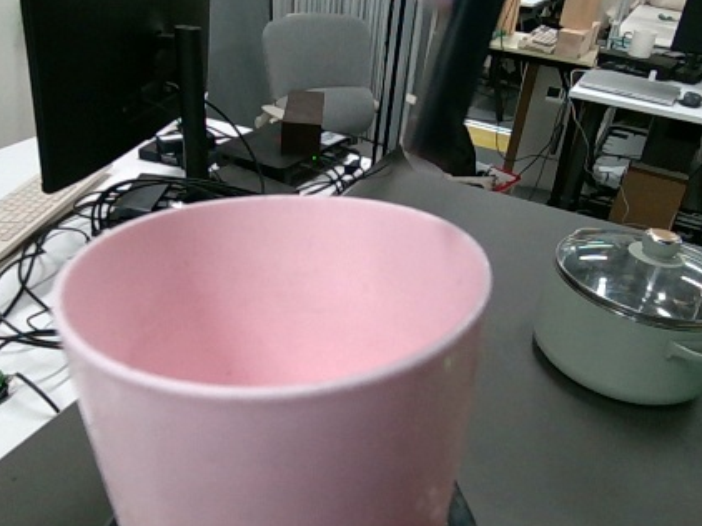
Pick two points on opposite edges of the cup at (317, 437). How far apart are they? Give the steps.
Real size ≈ 5.6 cm
Opposite edges: (90, 437), (463, 437)
Size in the image = 463 - 90 = 373 px
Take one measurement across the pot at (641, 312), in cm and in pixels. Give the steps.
Real size ≈ 22.0 cm
Opposite edges: (612, 397), (668, 231)
Size in the image = √((668 - 612)² + (397 - 231)²) = 175 px
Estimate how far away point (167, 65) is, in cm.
107.1
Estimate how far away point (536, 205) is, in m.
1.321
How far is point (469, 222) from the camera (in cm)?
123.2
